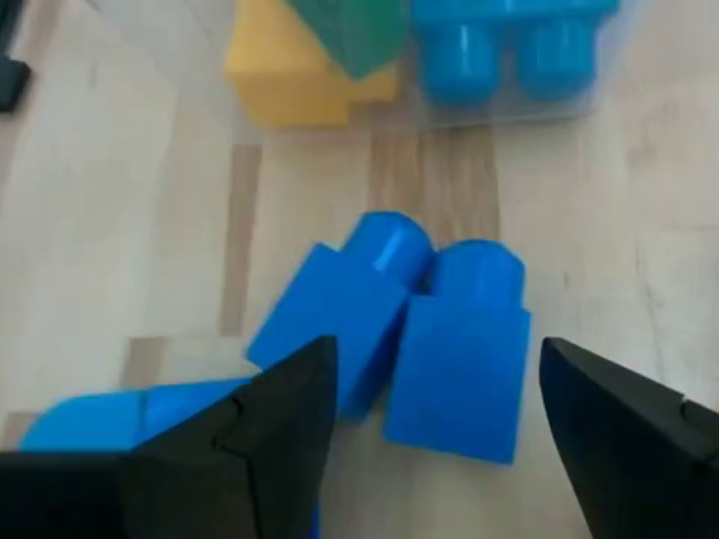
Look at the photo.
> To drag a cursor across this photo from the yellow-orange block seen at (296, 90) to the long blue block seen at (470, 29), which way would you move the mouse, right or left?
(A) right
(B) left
A
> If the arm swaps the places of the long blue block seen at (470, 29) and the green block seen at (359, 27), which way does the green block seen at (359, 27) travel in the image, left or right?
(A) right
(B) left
A
